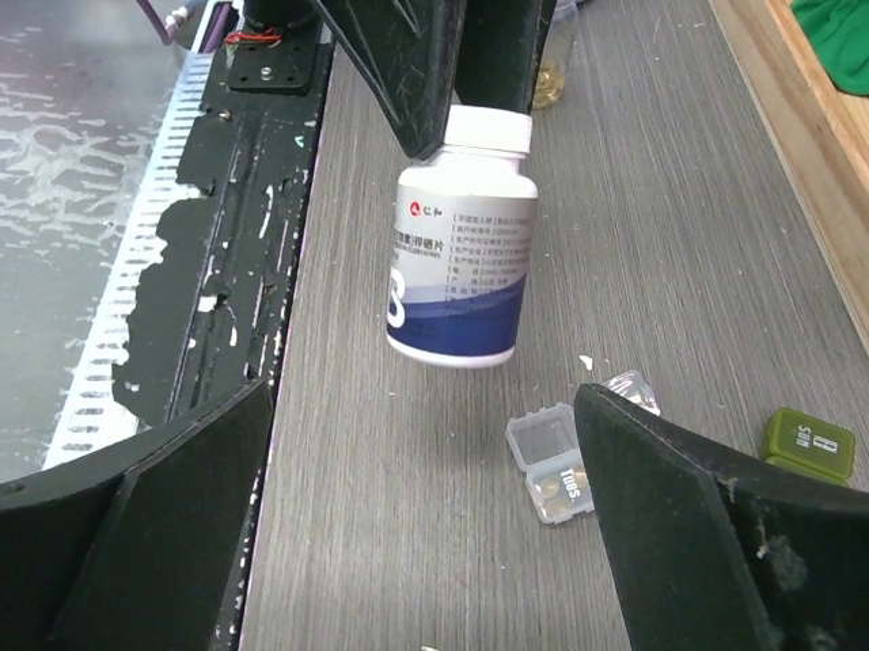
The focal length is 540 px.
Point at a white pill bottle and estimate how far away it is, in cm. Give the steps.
Position in the image: (466, 204)
Opposite edges: (447, 365), (478, 108)
Apparent span = √((478 - 447)² + (365 - 108)²) = 259 px
True span ≈ 8.5 cm
Depth = focal length · true span / apparent span = 540 · 8.5 / 259 = 17.7 cm
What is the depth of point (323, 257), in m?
0.37
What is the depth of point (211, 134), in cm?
42.5
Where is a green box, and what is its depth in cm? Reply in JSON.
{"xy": [801, 440], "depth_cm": 28.2}
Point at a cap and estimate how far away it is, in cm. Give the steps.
Position in the image: (481, 128)
Opposite edges: (486, 148), (490, 108)
Apparent span = √((490 - 486)² + (148 - 108)²) = 40 px
True span ≈ 1.2 cm
Depth = focal length · true span / apparent span = 540 · 1.2 / 40 = 16.2 cm
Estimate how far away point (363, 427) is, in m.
0.32
